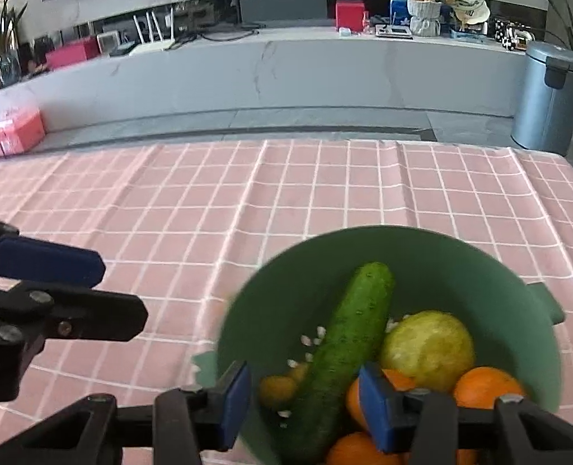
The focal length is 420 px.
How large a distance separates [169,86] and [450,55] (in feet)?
3.842

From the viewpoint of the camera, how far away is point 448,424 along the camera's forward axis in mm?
79

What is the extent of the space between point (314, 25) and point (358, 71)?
0.369 meters

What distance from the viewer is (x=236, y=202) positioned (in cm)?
46.9

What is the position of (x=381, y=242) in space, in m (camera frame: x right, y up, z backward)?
(0.066, -0.006, -0.287)

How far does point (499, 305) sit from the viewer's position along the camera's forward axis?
0.813 ft

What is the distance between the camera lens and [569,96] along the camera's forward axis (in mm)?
1160

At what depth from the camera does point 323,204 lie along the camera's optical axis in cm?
45.3

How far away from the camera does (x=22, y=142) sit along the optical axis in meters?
1.756

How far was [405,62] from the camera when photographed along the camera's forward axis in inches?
59.90

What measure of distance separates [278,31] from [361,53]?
0.404 m

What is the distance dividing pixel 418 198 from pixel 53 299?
400mm

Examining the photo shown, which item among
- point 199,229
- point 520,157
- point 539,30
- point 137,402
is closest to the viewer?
point 137,402

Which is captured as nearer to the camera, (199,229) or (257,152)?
(199,229)

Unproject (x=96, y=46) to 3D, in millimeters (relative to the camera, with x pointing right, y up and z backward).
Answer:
(-968, 963, -1833)

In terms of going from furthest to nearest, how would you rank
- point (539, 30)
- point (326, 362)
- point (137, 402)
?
1. point (539, 30)
2. point (137, 402)
3. point (326, 362)

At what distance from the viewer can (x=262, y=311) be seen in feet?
0.865

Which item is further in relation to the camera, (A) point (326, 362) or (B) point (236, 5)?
(B) point (236, 5)

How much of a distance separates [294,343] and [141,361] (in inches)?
4.89

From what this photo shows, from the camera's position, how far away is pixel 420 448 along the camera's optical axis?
7.0 centimetres

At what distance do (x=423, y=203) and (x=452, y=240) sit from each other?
0.587ft

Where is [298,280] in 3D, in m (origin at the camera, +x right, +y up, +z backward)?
(0.008, -0.032, -0.282)
